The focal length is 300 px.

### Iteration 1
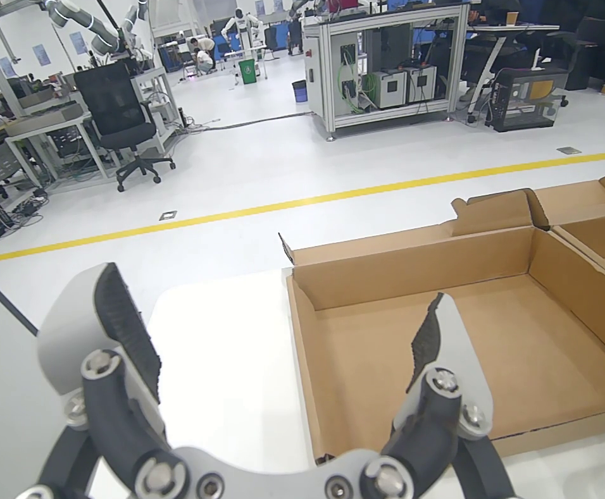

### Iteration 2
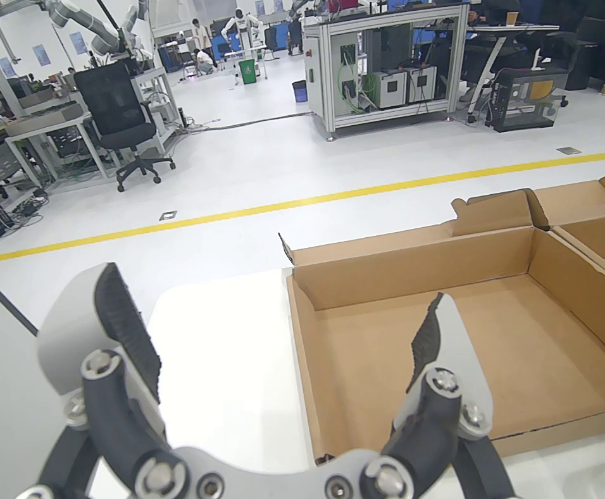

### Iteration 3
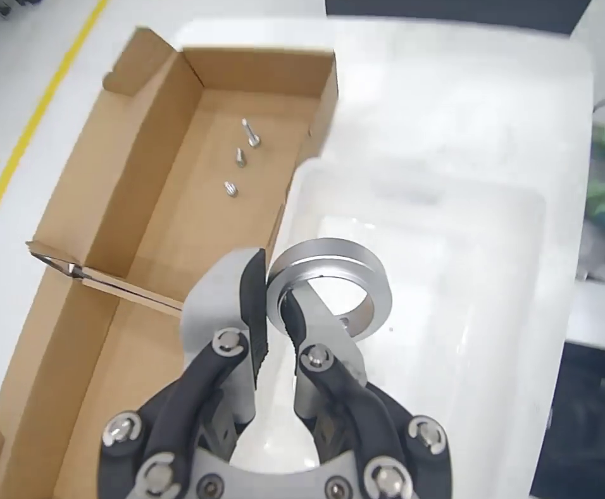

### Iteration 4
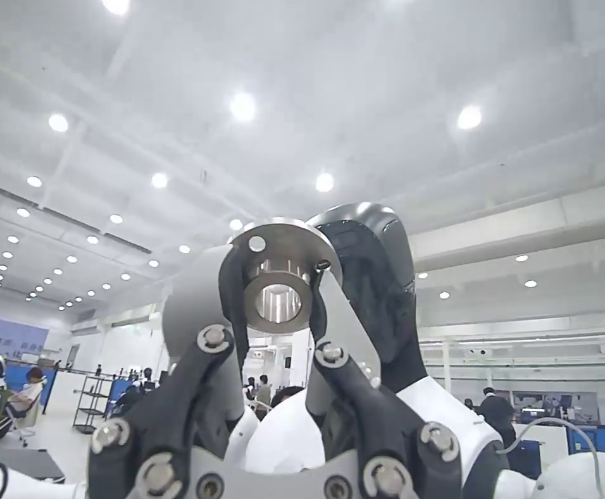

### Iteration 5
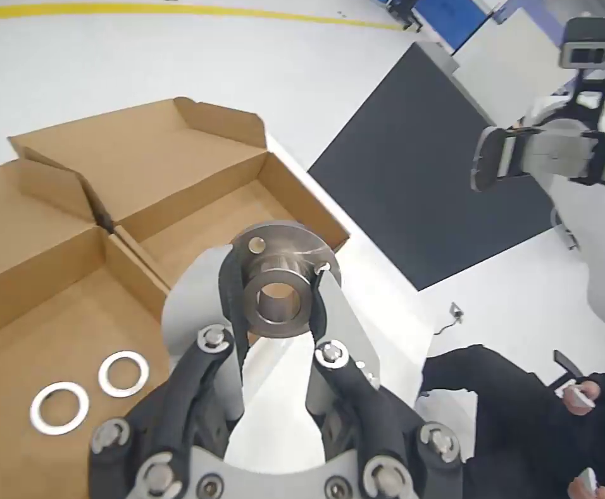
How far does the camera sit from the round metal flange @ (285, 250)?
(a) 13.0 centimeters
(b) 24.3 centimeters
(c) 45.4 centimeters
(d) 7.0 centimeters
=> (a)
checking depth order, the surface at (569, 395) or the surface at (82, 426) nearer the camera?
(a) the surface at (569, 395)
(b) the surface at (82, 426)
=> (b)
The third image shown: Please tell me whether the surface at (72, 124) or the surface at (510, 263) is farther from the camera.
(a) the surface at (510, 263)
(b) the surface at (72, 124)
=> (b)
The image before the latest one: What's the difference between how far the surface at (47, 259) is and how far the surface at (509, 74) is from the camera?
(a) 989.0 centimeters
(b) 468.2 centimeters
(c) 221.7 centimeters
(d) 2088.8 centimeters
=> (c)
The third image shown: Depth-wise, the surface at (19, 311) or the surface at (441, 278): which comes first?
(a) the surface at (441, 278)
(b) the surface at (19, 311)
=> (a)
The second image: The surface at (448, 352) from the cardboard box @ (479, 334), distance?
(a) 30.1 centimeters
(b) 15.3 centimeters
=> (a)
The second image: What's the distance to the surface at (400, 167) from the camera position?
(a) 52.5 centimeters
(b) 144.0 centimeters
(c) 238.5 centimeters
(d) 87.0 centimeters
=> (c)
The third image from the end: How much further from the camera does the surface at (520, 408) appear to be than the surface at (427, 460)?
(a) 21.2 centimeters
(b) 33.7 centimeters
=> (a)
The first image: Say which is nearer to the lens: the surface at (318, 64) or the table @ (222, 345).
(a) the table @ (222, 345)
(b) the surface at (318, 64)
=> (a)
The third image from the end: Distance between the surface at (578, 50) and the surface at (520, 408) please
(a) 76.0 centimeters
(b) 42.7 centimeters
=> (b)
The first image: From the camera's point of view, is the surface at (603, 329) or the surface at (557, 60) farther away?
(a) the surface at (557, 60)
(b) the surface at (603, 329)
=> (a)
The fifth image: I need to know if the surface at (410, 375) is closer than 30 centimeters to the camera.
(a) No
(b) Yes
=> (a)
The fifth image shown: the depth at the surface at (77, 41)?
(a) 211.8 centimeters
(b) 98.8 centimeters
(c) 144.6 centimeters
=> (c)
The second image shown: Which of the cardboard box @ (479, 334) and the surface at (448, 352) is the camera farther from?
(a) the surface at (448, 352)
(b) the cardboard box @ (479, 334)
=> (b)
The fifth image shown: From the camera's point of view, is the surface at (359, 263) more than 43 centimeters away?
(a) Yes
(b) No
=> (a)
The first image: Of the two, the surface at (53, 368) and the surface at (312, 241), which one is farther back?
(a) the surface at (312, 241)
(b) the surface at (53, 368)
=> (a)
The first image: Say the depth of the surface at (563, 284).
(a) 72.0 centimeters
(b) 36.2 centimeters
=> (b)
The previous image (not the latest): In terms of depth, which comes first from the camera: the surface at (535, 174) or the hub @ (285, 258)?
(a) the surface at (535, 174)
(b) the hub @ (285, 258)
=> (b)
